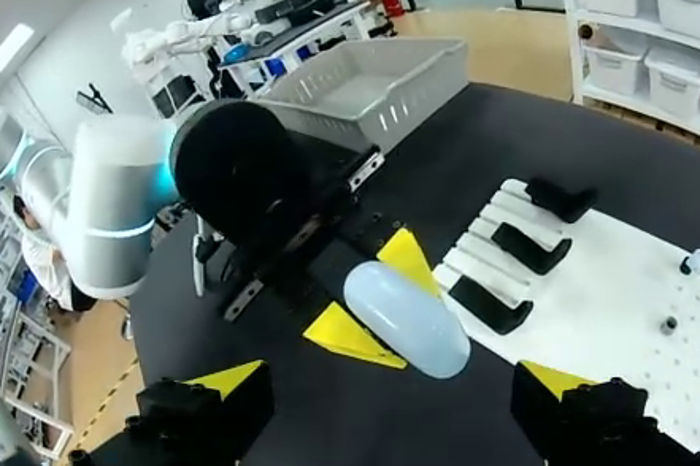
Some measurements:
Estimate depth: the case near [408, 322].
11.1 cm

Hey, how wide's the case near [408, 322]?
2.3 cm

